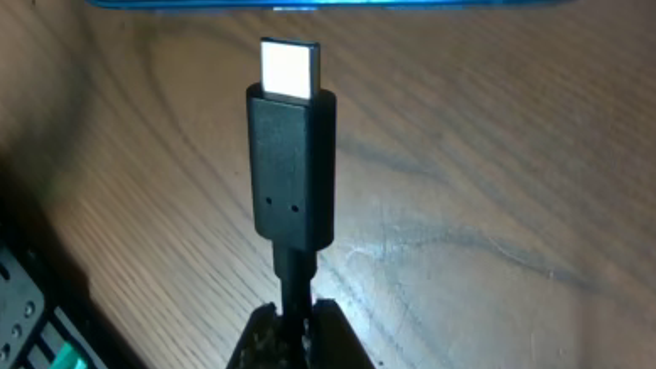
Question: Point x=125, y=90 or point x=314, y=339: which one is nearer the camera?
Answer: Point x=314, y=339 is the nearer one.

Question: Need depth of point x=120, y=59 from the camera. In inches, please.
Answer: Roughly 14 inches from the viewpoint.

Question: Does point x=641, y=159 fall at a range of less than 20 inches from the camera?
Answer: yes

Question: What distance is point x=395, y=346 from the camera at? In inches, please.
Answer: About 11 inches from the camera.

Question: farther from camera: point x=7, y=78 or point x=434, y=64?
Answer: That would be point x=7, y=78.

